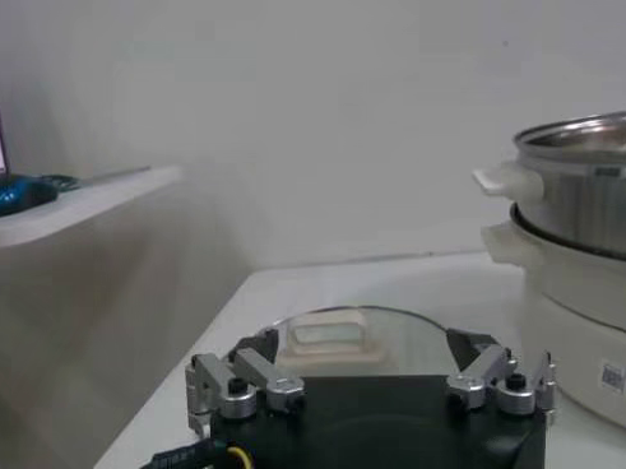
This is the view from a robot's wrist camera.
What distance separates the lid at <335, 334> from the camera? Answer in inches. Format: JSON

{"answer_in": 16.9}

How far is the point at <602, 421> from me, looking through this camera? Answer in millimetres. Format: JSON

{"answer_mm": 315}

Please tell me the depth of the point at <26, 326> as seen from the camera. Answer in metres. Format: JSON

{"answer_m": 0.910}

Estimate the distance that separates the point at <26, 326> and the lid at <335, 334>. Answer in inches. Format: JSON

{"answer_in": 31.2}

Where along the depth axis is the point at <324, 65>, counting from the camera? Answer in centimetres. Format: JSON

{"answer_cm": 65.4}

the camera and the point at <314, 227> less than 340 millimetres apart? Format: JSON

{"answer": false}

